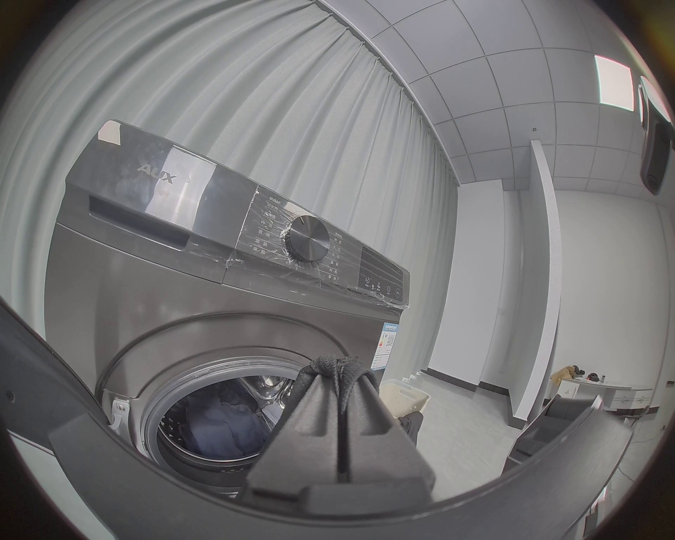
### How far from pixel (x=419, y=360) is pixel (x=482, y=203)?
A. 61 cm B. 121 cm C. 239 cm D. 471 cm
C

### How far from pixel (x=420, y=171) is pixel (x=395, y=135)?
A. 48 cm B. 15 cm C. 27 cm
A

### How far from pixel (x=373, y=111) is pixel (x=343, y=351)?
A. 161 cm B. 334 cm C. 77 cm
A

### Pixel (x=248, y=113) and pixel (x=395, y=135): how much farther off is the second one?
A. 148 cm B. 32 cm C. 69 cm
C

### i need the depth for pixel (x=482, y=203)
A. 826 cm B. 424 cm C. 112 cm D. 218 cm
D

### Relative to the camera, is pixel (x=373, y=111) nearer than pixel (x=343, y=351)?
A. Yes B. No
B

